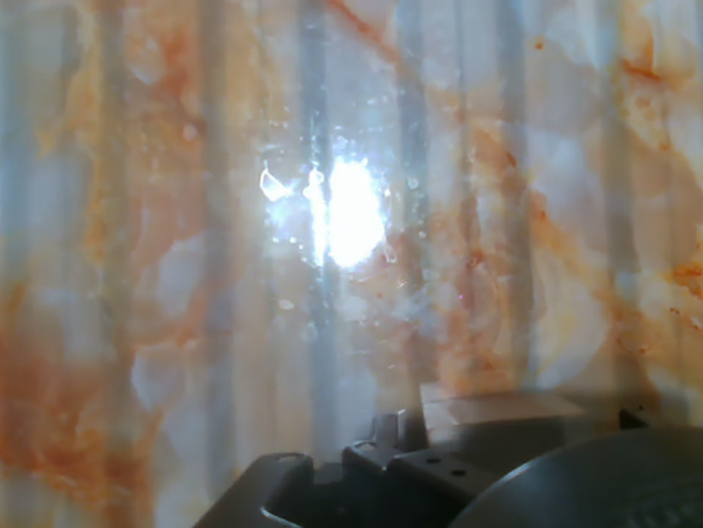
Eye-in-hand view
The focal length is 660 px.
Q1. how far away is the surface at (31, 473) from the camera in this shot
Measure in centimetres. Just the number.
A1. 30.3

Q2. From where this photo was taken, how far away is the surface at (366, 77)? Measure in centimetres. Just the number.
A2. 30.1

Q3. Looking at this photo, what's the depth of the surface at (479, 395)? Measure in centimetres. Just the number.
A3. 28.9

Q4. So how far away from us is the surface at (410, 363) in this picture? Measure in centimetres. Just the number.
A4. 29.3

